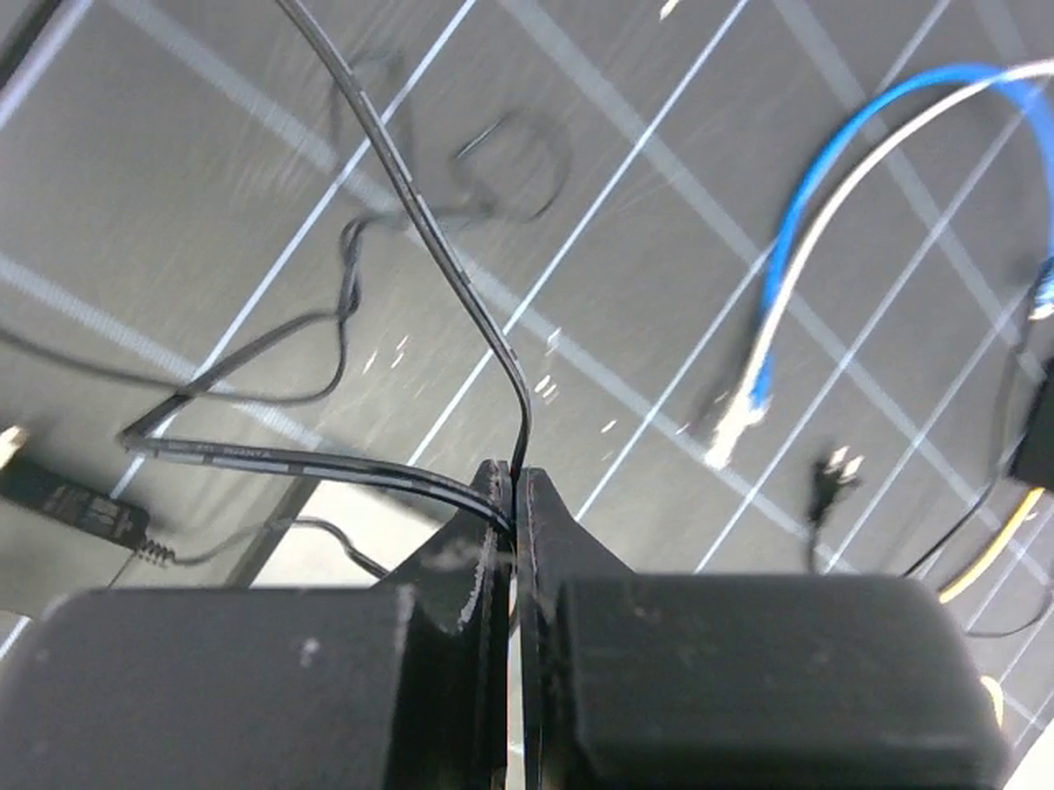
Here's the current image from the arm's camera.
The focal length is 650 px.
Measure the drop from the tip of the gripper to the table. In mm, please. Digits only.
173
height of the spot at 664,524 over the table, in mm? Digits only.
0
